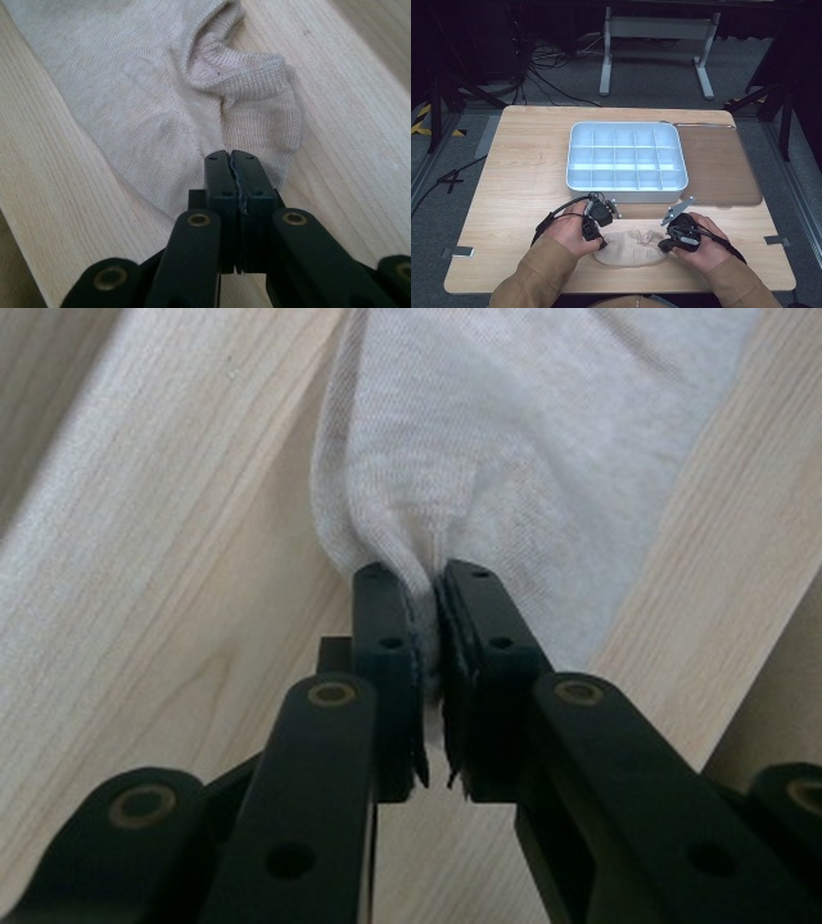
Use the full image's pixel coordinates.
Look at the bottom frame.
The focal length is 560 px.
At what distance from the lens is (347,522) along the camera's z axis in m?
0.110

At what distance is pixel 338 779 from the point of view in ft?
0.197

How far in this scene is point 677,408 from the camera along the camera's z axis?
138 mm

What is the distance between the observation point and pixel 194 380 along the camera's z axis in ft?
0.367

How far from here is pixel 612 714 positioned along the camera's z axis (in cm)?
7.2

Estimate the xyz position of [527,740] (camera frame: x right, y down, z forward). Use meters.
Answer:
(0.017, 0.018, 0.083)

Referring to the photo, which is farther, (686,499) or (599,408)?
(686,499)

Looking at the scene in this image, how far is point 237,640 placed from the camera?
0.121 metres

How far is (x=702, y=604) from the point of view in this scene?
148mm

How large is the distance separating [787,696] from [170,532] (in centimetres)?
17.2

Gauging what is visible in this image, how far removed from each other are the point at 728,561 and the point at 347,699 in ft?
0.394

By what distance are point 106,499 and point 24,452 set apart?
17mm

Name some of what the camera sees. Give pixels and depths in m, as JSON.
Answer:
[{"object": "sock", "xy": [530, 434], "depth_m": 0.114}]

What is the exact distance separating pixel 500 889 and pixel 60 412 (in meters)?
0.150

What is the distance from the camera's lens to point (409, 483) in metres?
0.106

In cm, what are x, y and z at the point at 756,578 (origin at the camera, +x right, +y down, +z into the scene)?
(9.1, -1.0, 15.1)

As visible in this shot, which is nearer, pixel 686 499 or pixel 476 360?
pixel 476 360
